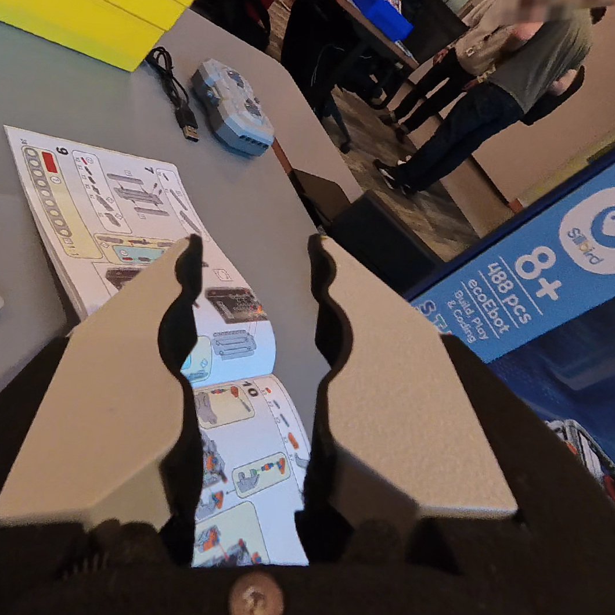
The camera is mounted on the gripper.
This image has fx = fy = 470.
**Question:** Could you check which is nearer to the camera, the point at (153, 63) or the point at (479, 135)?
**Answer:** the point at (153, 63)

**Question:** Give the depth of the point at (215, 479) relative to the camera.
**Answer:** 8.9 in

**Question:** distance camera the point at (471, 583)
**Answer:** 2.3 in

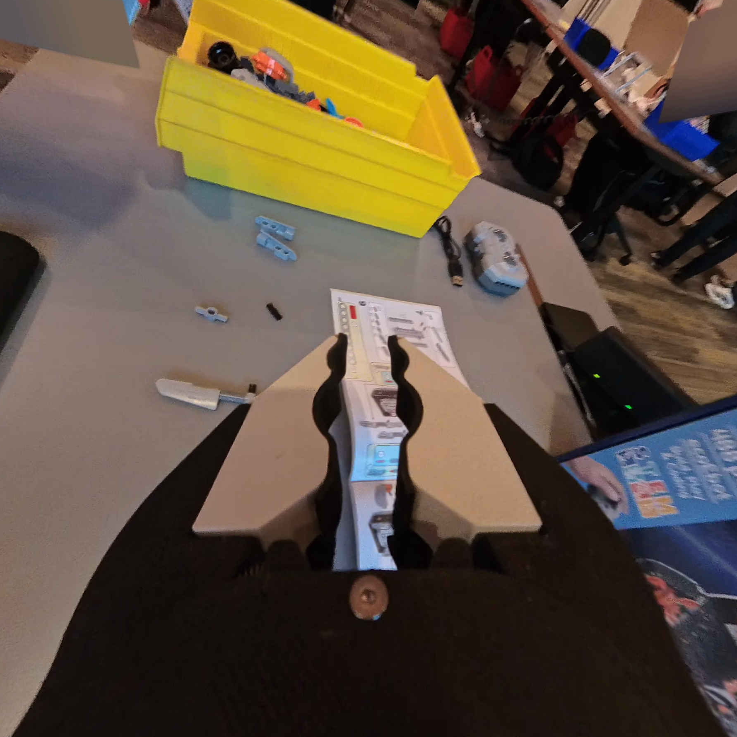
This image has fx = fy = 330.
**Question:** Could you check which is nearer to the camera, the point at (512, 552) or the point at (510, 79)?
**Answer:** the point at (512, 552)

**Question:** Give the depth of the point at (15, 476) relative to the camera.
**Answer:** 7.0 in

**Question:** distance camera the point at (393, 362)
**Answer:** 4.9 in

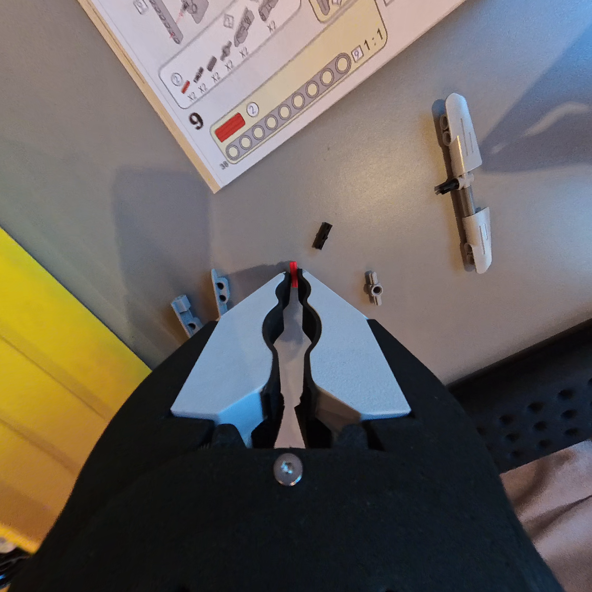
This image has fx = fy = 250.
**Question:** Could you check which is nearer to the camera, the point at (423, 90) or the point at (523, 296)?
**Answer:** the point at (423, 90)

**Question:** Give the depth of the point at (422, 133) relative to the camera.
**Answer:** 5.3 in

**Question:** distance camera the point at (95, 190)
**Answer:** 5.3 in

